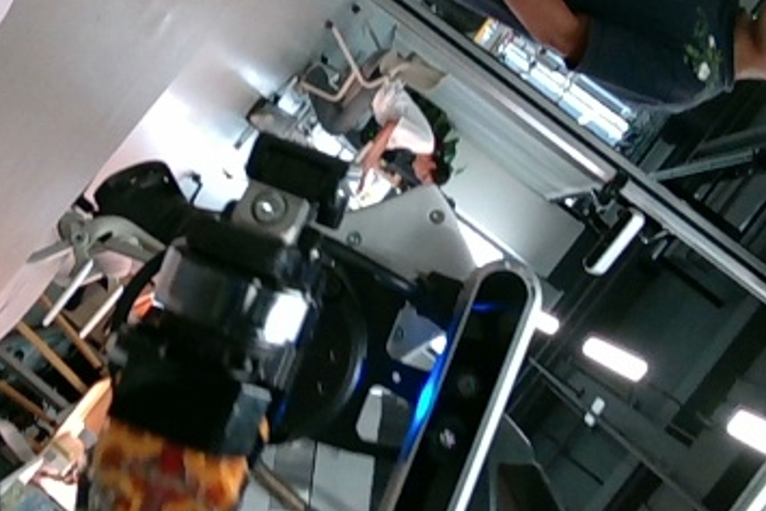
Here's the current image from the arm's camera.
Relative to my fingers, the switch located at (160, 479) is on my left.
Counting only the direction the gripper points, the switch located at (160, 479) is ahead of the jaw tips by 0.08 m.
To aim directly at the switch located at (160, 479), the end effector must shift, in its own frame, down.
